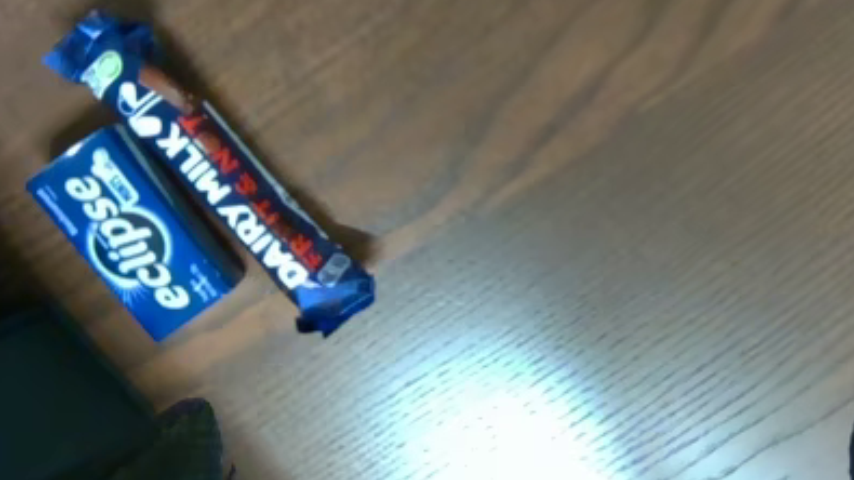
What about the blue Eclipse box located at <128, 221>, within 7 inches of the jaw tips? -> no
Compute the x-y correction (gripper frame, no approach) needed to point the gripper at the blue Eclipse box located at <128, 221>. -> 5.9 inches to the left, 1.8 inches down
